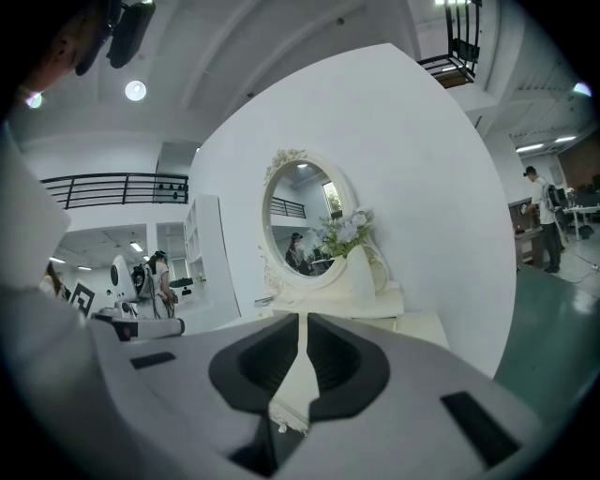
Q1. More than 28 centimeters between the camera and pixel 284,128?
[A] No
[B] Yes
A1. B

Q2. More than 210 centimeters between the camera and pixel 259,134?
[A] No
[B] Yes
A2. A

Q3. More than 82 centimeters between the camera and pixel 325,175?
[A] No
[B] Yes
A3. A

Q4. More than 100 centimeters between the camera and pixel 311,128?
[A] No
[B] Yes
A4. A

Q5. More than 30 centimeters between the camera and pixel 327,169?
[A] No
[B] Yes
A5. B

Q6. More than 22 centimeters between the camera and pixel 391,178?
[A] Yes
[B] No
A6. A

